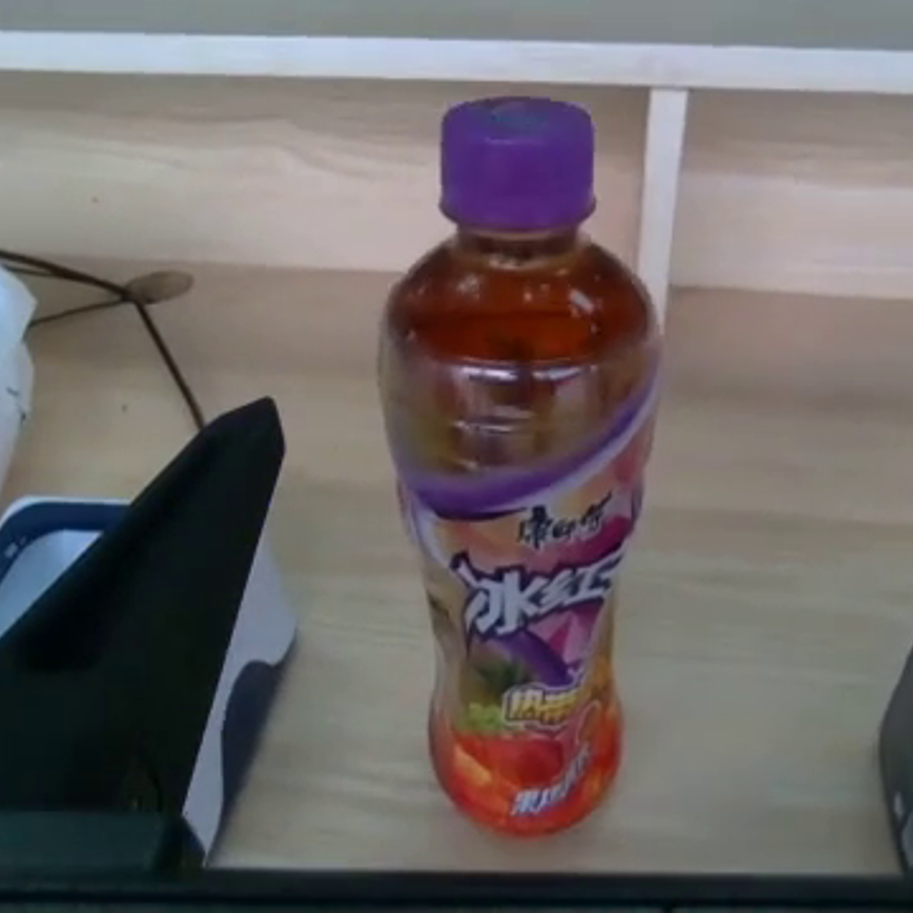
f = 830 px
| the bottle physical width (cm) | 5.4 |
